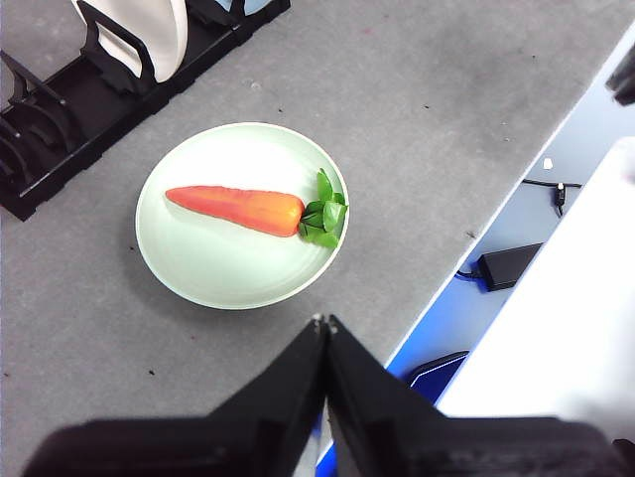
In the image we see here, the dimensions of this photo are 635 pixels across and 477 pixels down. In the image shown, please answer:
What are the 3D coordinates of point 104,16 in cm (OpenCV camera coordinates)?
(-22.6, -22.9, 46.5)

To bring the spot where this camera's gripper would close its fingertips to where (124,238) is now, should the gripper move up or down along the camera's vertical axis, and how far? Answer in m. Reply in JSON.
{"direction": "up", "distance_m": 0.027}

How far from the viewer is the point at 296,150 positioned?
0.46 meters

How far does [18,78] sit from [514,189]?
1.732 feet

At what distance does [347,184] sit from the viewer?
0.47 m

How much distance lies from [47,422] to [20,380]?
4.6cm

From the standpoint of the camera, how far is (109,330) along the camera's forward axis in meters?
0.41

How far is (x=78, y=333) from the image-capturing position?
40.3cm

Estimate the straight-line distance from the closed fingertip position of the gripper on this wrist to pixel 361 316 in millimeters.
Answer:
285

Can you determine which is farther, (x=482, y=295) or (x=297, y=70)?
(x=482, y=295)

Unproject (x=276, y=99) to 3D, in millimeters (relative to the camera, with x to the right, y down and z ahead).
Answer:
(-55, -159, 516)

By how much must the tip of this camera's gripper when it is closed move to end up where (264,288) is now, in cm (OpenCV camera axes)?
(-5.6, 1.9, 28.6)

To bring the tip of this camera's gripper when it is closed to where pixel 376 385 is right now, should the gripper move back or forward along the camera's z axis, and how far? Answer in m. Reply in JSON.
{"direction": "back", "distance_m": 0.043}

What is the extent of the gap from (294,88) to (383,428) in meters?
0.50

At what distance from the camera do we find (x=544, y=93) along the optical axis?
0.52 metres

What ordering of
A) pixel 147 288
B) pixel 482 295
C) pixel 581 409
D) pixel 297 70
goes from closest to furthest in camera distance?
pixel 581 409, pixel 147 288, pixel 297 70, pixel 482 295

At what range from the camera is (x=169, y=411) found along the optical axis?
377 mm

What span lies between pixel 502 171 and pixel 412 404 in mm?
442

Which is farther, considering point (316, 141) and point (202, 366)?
point (316, 141)

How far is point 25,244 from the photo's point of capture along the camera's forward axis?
0.44 meters

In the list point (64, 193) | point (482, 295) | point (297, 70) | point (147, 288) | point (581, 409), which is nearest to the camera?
point (581, 409)

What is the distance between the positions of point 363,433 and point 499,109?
50.9cm

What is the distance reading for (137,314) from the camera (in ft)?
1.35

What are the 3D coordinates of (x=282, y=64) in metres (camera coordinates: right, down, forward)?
(-0.051, -0.209, 0.539)

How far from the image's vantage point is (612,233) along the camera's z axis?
1.429 ft

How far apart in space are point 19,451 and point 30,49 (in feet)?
1.50

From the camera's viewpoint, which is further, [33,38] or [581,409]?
[33,38]
